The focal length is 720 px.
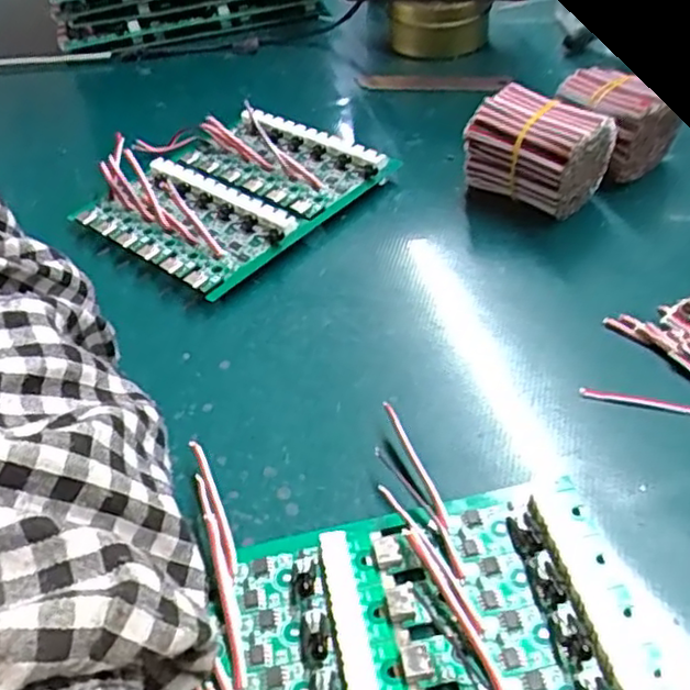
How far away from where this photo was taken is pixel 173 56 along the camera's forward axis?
0.487m

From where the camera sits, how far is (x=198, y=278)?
0.972 feet

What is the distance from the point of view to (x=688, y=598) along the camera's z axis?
199 mm

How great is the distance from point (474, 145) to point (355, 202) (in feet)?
0.196

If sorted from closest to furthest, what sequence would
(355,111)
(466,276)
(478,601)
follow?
(478,601), (466,276), (355,111)

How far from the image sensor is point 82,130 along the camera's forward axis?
516mm

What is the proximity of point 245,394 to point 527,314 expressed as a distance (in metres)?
0.112

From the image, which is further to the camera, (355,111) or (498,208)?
(355,111)

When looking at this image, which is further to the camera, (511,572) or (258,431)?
(258,431)

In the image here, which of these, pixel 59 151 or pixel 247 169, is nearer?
pixel 247 169

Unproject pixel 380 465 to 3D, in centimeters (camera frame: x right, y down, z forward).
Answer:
(1.1, 3.9, 23.0)

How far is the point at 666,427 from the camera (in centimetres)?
22.9

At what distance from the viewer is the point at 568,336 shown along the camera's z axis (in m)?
0.268

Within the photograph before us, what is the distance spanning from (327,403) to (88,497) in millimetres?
103

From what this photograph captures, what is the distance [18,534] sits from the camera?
145 mm

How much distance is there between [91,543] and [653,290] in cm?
22.1

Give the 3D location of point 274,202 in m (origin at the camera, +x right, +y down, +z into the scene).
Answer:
(-0.032, -0.065, 0.328)

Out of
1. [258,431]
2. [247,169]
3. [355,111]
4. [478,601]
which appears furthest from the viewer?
[355,111]

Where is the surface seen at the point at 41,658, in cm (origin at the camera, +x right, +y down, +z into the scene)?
(-5.4, 5.6, 12.7)

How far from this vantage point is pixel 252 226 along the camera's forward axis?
12.43 inches

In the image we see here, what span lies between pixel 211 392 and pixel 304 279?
69mm

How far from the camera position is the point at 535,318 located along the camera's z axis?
27.5 cm

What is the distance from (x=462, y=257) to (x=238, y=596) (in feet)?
0.567
